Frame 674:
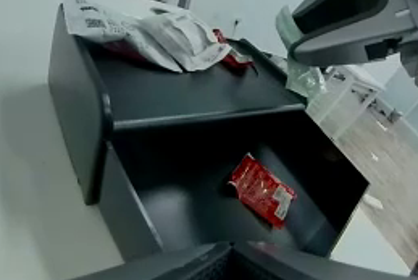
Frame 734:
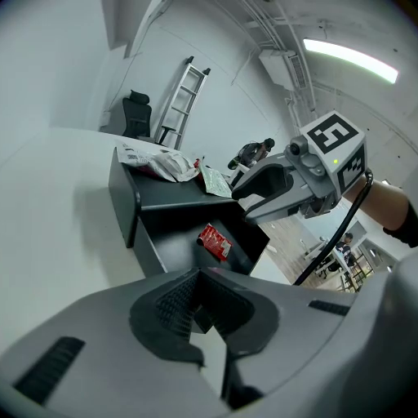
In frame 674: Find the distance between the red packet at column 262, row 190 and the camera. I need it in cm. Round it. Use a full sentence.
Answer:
From the lens, the red packet at column 262, row 190 is about 23 centimeters away.
